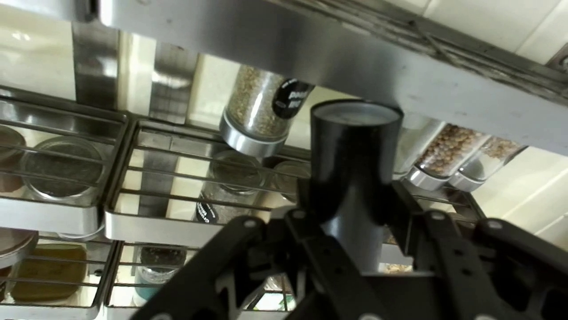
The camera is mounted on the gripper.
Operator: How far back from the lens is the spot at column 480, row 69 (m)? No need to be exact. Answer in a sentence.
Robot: In this image, the depth of the spot at column 480, row 69 is roughly 0.18 m.
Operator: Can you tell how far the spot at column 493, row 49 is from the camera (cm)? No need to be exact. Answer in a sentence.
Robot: Seen from the camera, the spot at column 493, row 49 lies at a depth of 22 cm.
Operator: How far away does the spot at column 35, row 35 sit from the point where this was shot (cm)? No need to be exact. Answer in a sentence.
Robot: From where the picture was taken, the spot at column 35, row 35 is about 19 cm away.
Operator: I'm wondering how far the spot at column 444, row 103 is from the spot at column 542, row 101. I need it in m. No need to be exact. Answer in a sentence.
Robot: A string stretched from the spot at column 542, row 101 to the spot at column 444, row 103 would measure 0.05 m.
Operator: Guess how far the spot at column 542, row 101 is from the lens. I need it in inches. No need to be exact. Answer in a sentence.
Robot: From where the picture was taken, the spot at column 542, row 101 is about 6 in away.
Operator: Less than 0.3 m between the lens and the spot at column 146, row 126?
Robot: yes
